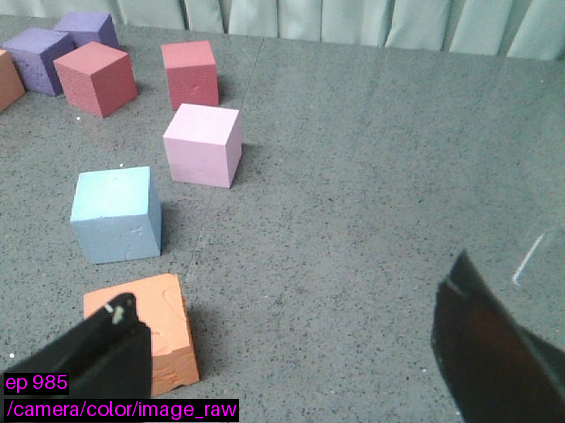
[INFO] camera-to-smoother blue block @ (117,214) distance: 0.354 meters.
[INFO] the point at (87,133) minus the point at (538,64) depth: -0.151 meters.
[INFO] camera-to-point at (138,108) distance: 0.553 meters.
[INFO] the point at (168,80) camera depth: 0.521 meters.
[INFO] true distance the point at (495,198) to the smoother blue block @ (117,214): 0.375 meters.
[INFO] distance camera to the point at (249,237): 0.416 meters.
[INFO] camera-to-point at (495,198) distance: 0.463 meters.
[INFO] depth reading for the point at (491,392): 0.088 meters.
